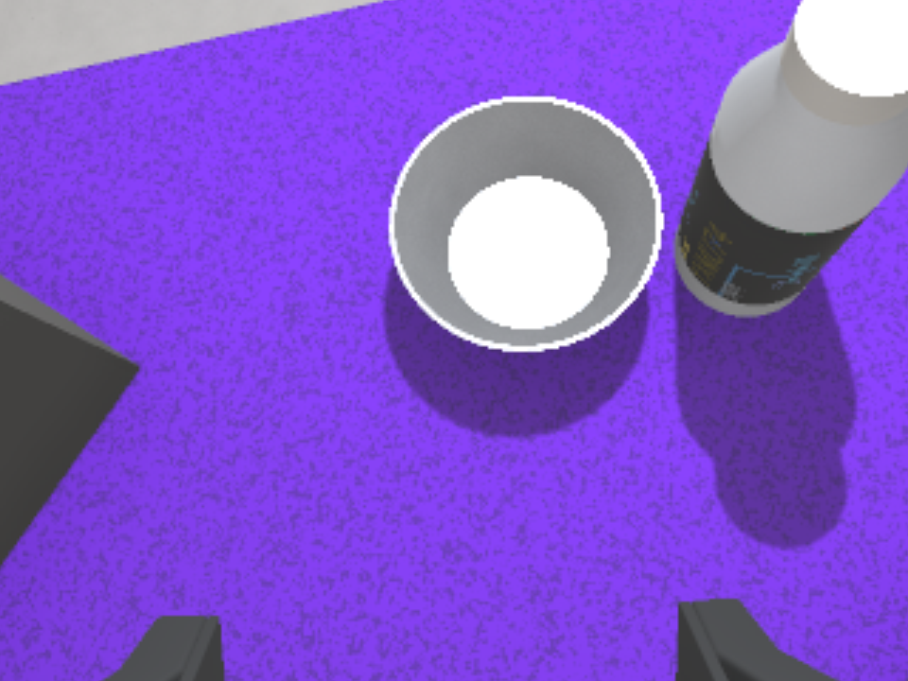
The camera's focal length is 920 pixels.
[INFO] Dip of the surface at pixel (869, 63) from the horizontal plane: 0°
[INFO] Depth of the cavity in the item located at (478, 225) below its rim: 0.032 m
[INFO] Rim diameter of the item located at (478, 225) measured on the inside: 0.083 m
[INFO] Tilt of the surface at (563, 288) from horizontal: 0°
